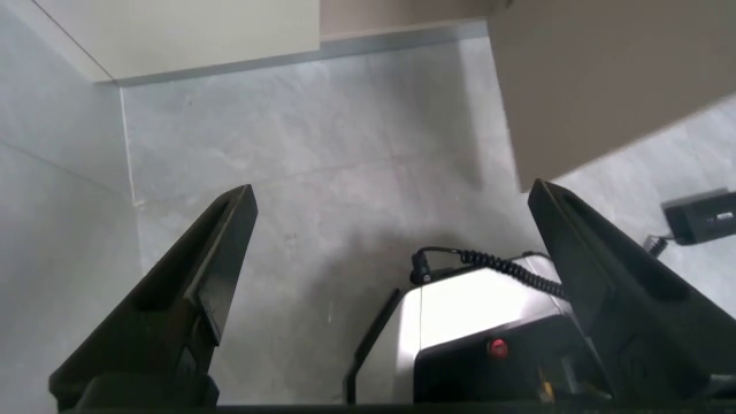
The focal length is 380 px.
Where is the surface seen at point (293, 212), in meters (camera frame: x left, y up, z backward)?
(0.152, -0.002, -0.779)

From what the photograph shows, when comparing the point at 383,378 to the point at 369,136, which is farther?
the point at 369,136

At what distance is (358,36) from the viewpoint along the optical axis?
75.3 centimetres

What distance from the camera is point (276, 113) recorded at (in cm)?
82.1

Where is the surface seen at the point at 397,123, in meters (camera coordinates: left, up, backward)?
(-0.068, 0.199, -0.856)

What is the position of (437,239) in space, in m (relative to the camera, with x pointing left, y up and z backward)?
(-0.151, -0.061, -0.810)

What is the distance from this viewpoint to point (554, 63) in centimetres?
66.4

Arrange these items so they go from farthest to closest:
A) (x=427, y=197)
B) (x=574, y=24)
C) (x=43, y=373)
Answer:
(x=427, y=197) > (x=574, y=24) > (x=43, y=373)

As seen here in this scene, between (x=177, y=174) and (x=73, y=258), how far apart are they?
10.86 inches

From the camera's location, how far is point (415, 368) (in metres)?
0.511

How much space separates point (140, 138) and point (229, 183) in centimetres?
20.5

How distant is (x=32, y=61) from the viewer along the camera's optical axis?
1.680 ft

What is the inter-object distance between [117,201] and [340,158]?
1.421ft

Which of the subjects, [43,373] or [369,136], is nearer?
[43,373]

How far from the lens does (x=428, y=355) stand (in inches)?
20.34

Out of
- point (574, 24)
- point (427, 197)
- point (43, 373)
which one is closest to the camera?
point (43, 373)

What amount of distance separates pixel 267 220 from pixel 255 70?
340 millimetres

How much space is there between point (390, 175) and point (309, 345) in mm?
388

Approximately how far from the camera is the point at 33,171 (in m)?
0.477

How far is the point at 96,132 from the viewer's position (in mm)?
644

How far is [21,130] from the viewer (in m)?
0.468

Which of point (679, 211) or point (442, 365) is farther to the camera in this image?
point (679, 211)

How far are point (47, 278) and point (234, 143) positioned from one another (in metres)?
0.414
